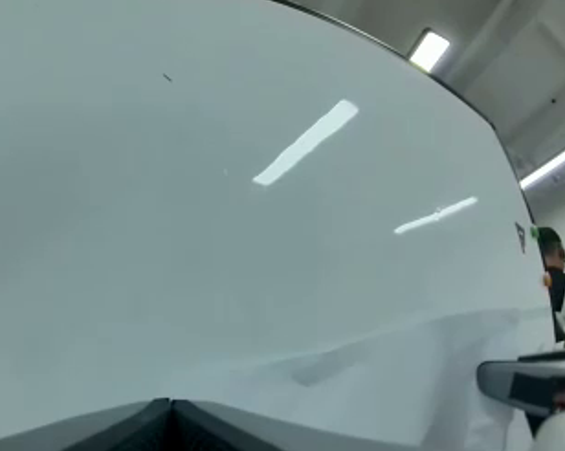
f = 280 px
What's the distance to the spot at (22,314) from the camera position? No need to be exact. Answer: about 10 cm
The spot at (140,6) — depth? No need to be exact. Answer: about 25 cm
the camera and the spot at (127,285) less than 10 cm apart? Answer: no
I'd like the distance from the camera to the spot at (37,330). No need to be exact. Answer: about 10 cm
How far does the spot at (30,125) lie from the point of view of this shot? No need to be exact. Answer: about 14 cm
